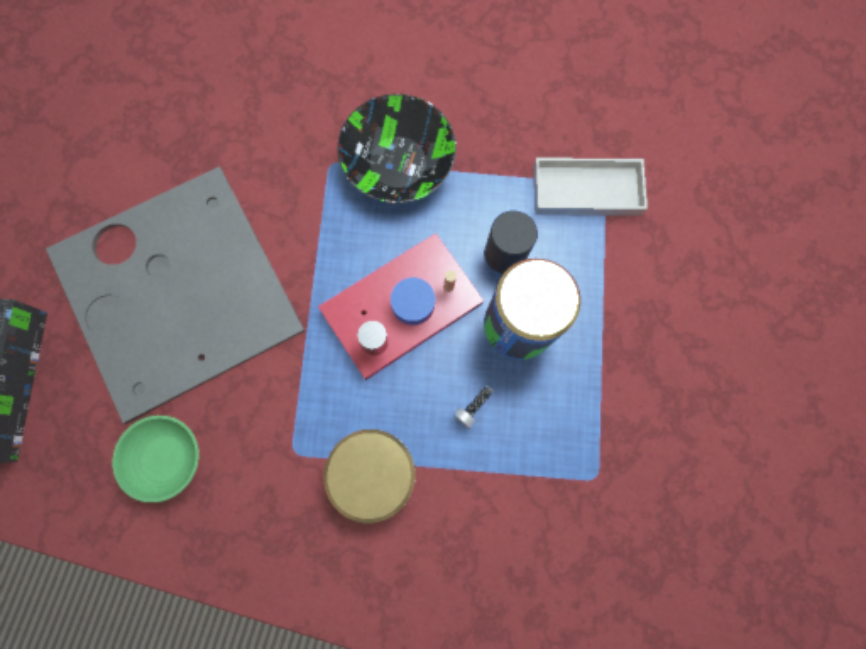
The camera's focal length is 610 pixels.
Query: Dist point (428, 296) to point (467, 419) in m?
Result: 0.126
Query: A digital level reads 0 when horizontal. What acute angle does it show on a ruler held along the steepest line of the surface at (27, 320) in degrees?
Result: 90
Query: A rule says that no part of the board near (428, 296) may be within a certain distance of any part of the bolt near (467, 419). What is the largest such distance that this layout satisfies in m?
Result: 0.071
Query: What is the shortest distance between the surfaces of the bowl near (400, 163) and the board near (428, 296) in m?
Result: 0.040
